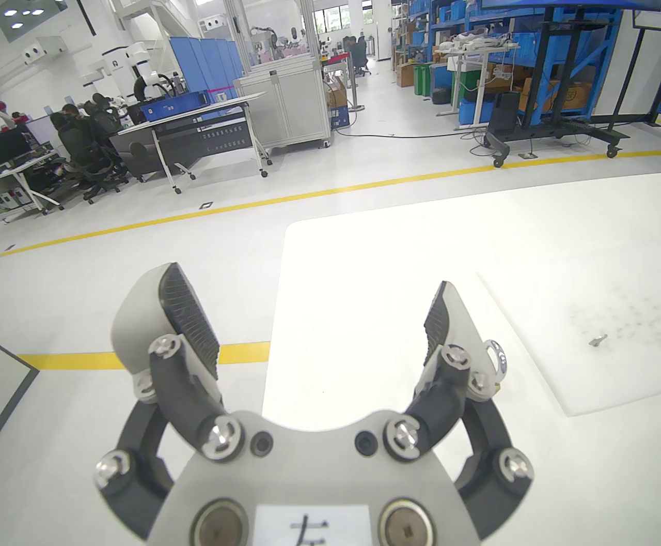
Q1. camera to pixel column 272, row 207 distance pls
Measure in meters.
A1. 2.1 m

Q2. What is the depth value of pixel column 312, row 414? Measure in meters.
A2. 0.3 m

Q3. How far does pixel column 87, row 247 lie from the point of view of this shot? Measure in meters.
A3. 2.2 m

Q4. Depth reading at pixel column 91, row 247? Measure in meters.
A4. 2.2 m

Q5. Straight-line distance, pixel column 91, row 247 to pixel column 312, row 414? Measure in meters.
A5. 2.9 m

